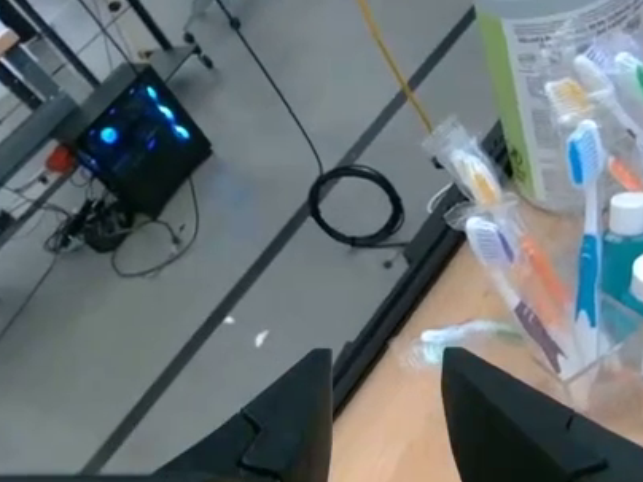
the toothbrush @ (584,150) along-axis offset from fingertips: 6.0 inches
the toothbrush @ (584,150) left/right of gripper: right
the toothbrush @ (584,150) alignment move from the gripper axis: right by 4.2 inches and up by 1.1 inches
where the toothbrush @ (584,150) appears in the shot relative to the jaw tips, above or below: above
